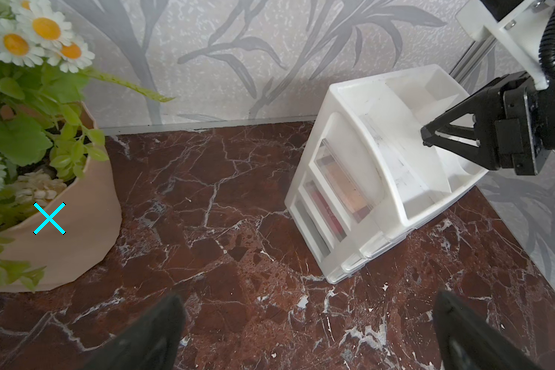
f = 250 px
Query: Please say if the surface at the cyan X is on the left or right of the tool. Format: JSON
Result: {"answer": "left"}
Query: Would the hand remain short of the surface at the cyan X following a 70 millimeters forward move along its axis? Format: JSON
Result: {"answer": true}
